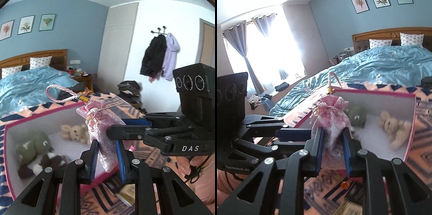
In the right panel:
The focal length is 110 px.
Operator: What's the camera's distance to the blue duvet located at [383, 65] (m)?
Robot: 0.894 metres
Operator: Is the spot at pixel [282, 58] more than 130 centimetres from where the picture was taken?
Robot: yes
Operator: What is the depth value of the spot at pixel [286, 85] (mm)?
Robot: 2300 millimetres
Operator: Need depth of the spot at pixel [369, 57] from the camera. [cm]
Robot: 140.0 centimetres
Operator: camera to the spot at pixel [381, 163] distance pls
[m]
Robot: 0.062 metres
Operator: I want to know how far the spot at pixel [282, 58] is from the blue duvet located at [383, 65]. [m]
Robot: 2.184 metres
